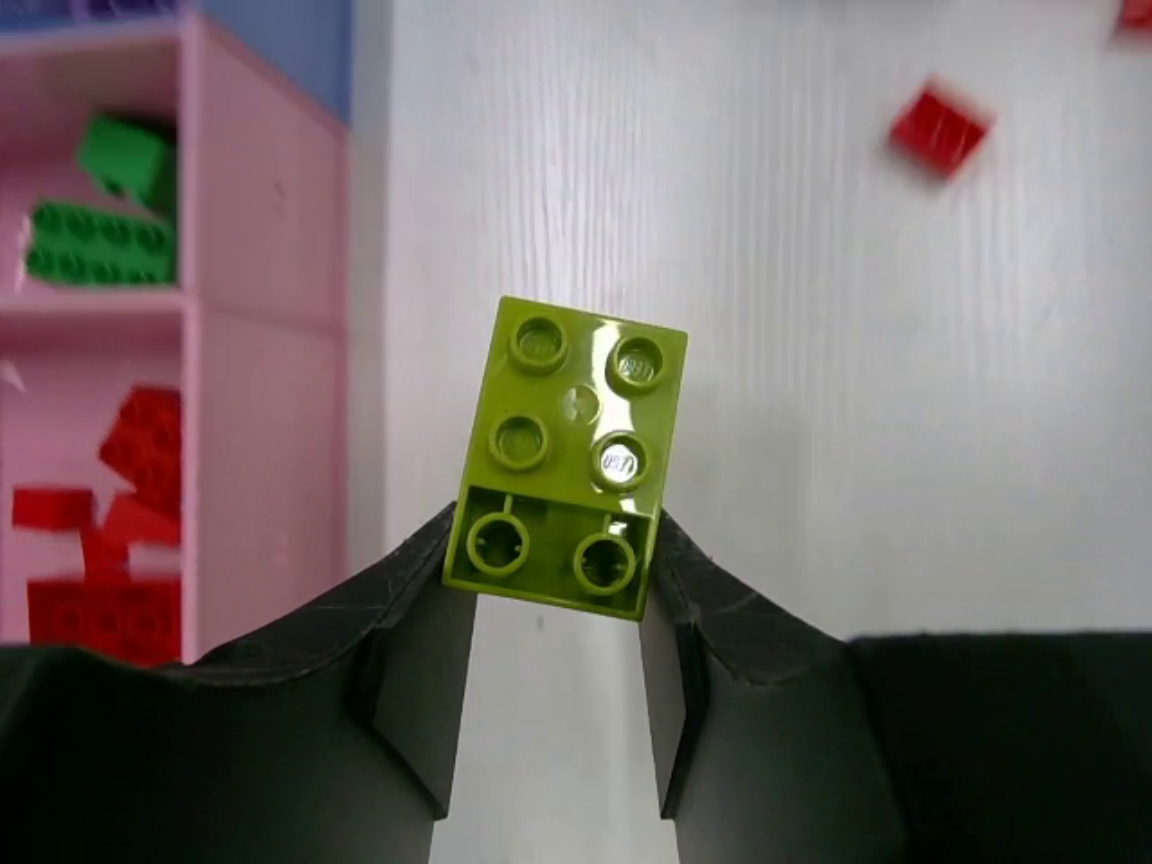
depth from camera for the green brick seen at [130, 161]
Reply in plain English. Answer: Roughly 23.5 cm.
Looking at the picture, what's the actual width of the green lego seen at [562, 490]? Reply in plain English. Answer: About 3.2 cm across.
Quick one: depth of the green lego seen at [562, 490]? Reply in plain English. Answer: The depth is 11.3 cm.
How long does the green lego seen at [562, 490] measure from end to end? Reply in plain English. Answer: I'd guess 4.8 cm.
